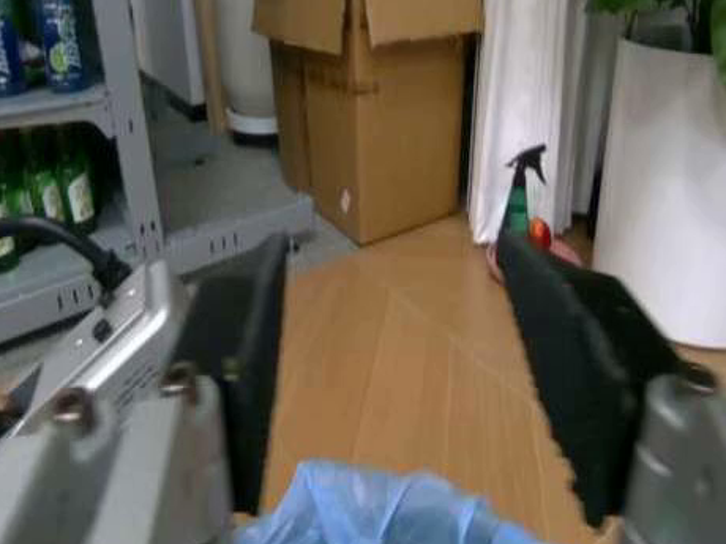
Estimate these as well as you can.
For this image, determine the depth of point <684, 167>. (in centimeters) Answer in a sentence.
The depth at point <684, 167> is 91 cm.

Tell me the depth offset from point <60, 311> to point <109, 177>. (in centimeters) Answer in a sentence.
The depth of point <109, 177> minus the depth of point <60, 311> comes out to 21 cm.

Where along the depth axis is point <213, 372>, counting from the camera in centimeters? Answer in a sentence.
The z-distance from the camera to point <213, 372> is 8 cm.

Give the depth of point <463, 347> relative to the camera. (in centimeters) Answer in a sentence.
As far as I can tell, point <463, 347> is 102 cm from the camera.

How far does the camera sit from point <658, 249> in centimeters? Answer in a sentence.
Measured from the camera, point <658, 249> is 98 cm away.

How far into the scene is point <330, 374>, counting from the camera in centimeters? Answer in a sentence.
The depth of point <330, 374> is 96 cm.

